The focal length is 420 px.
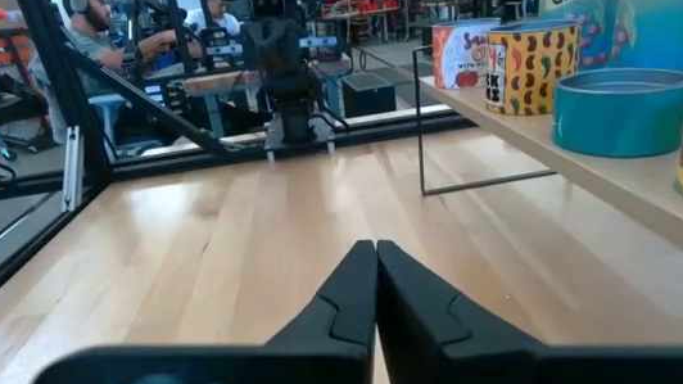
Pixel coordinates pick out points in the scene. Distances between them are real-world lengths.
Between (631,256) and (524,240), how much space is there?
0.088 m

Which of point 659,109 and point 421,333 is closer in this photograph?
point 421,333

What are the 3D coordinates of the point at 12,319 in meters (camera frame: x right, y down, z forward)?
(-0.324, 0.125, 0.398)

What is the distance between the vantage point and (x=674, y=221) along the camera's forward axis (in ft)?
0.529

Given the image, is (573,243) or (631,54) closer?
(631,54)

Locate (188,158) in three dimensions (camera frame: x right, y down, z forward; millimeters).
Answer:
(-279, -61, 746)

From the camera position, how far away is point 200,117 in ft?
7.221

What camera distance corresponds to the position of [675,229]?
0.529ft

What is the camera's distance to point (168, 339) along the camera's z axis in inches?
13.59

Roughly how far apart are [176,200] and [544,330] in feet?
1.714

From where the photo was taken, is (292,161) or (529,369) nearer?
(529,369)

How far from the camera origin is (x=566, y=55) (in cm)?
28.2

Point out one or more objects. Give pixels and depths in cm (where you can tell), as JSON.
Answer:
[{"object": "teal tin", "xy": [625, 111], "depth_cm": 20.2}, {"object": "yellow-labelled can", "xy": [530, 64], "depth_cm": 28.5}, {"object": "person", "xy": [94, 36]}]

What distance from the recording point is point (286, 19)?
556mm

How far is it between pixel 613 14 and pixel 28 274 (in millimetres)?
672

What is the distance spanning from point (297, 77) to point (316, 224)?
30.4cm

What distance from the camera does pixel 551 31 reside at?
0.274 metres

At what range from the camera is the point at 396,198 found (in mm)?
536
